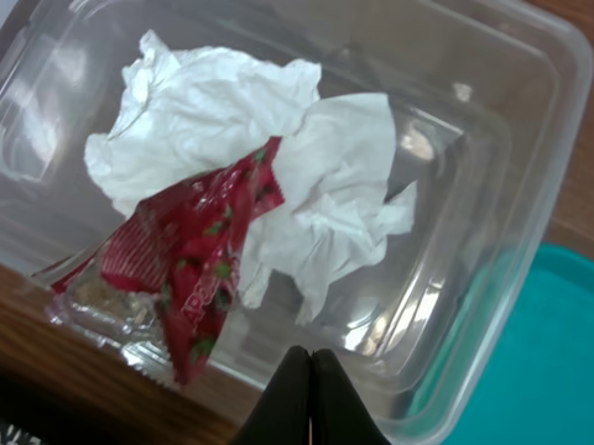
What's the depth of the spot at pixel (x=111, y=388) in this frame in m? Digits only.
0.249
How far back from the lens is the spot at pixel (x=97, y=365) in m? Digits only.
0.252
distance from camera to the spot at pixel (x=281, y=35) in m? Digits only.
0.269
